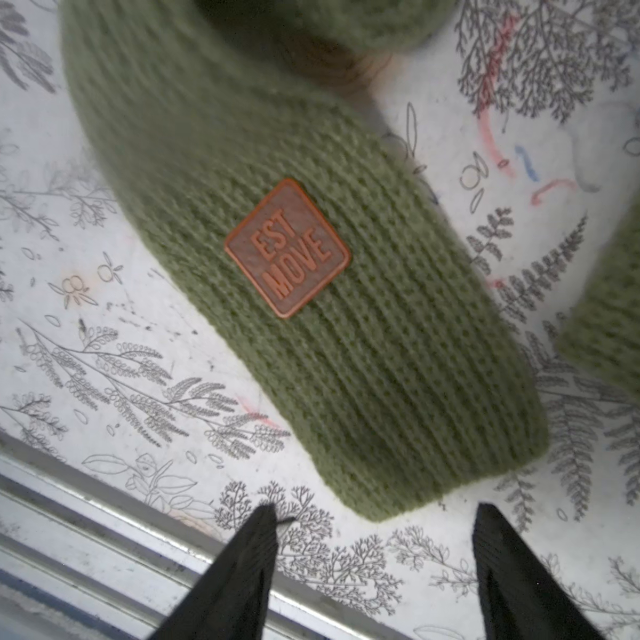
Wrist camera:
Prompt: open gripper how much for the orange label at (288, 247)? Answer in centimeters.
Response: 3.1 centimeters

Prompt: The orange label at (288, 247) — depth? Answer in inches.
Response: 4.5 inches

